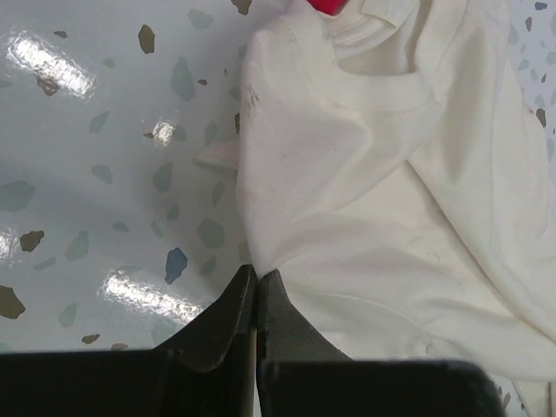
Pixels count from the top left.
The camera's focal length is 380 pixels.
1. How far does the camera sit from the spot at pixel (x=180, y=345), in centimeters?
7.6 cm
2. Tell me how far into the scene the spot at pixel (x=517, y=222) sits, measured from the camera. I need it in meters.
0.329 m
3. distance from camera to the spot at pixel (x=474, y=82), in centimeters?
23.8 cm
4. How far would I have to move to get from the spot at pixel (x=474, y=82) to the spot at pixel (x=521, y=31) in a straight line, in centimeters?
12.8 cm
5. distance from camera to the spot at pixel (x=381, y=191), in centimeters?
26.7 cm
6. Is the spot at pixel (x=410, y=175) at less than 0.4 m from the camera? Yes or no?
Yes
